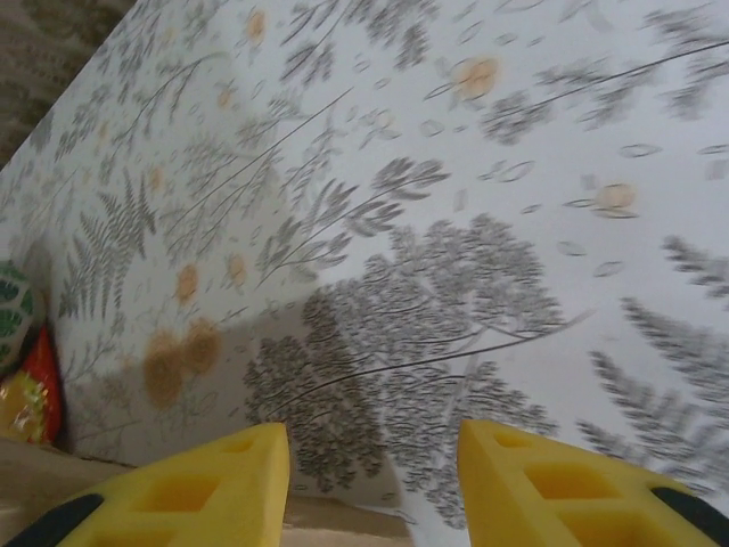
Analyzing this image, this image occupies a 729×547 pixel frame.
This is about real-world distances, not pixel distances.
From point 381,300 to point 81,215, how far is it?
0.296 metres

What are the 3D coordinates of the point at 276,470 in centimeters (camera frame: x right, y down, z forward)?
(-1.7, 3.7, 8.2)

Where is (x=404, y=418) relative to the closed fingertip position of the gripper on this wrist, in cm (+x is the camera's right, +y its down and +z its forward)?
(1.3, 1.9, 7.4)

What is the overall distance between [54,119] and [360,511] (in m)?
0.436

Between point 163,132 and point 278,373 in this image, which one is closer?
point 278,373

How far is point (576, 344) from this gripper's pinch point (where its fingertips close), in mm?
76

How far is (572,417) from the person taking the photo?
13.3cm

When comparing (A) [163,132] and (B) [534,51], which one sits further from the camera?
(A) [163,132]

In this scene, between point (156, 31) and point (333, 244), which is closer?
point (333, 244)

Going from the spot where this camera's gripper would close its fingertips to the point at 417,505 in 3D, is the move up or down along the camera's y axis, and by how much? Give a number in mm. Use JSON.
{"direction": "down", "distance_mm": 49}

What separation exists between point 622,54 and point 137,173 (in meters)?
0.290

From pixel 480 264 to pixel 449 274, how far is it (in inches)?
0.47

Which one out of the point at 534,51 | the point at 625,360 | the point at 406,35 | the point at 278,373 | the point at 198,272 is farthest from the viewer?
the point at 198,272

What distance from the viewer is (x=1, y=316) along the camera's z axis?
333mm

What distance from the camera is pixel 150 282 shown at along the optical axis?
281mm

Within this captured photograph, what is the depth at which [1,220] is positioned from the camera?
0.469 meters

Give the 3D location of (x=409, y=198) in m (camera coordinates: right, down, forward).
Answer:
(0.016, -0.029, 0.173)

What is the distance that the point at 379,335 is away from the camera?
176 mm

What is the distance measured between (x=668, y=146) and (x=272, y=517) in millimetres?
137

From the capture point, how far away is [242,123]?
0.784ft

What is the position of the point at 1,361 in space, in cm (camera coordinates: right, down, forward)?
(-28.4, 6.9, 34.1)

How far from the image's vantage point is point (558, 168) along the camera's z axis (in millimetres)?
141

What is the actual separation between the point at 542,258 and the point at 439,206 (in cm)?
4.3

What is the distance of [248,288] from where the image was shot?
0.737 ft

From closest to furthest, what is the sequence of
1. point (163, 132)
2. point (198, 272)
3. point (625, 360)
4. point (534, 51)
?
point (625, 360) < point (534, 51) < point (198, 272) < point (163, 132)

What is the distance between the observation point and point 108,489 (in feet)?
0.215

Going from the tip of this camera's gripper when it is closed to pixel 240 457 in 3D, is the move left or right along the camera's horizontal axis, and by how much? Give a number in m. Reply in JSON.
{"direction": "left", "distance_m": 0.023}
